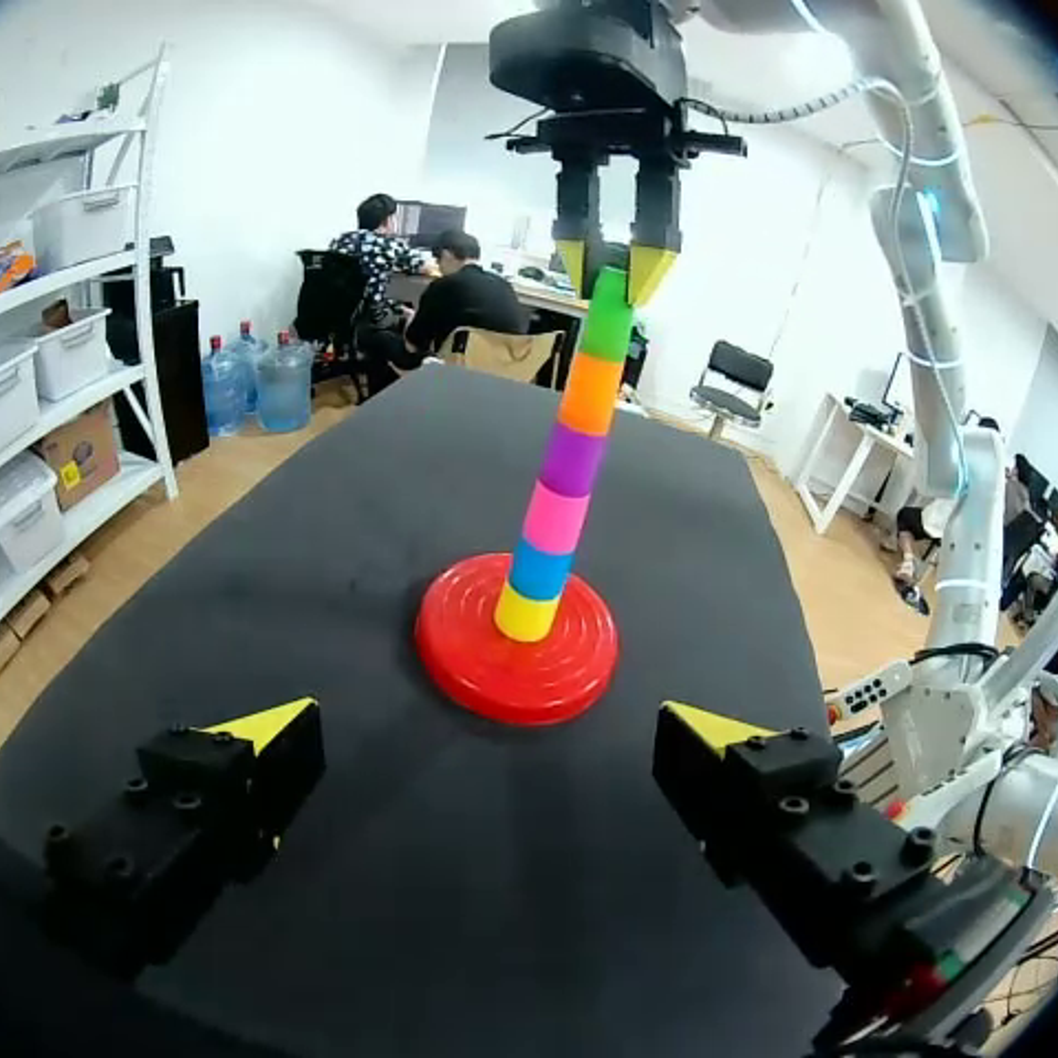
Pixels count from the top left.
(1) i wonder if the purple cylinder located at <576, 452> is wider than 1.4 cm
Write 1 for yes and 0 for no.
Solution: 1
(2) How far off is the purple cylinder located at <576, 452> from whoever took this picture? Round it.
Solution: ~28 cm
